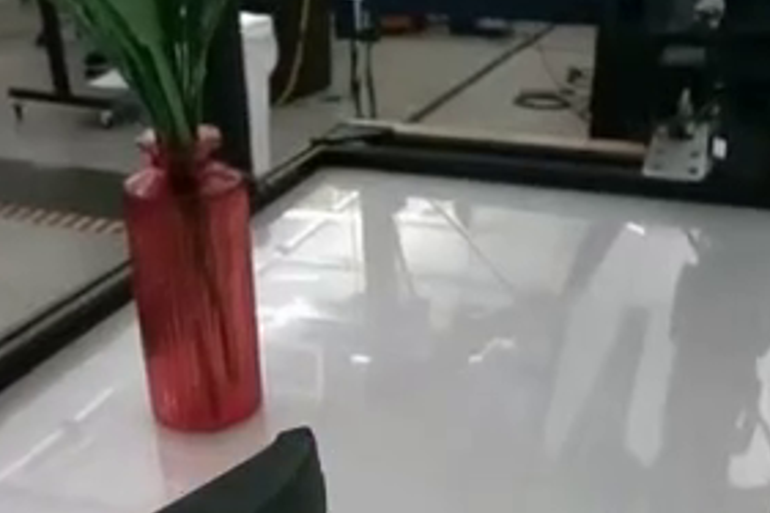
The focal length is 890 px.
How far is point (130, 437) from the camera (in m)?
0.410
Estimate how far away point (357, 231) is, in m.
0.652
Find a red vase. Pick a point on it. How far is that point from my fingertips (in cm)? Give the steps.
Where the fingertips would meet: at (558, 470), depth ~ 11.0 cm
Red vase: at (190, 256), depth ~ 37.8 cm
Ahead = object depth - fingertip depth = 37.8 - 11.0 = 26.8 cm
Right of the fingertips ~ -13.2 cm
Down from the fingertips ~ -4.4 cm
Straight-line distance = sqrt(ahead**2 + right**2 + down**2) = sqrt(26.8**2 + (-13.2)**2 + (-4.4)**2) = 30.2 cm
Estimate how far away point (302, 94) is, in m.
4.821
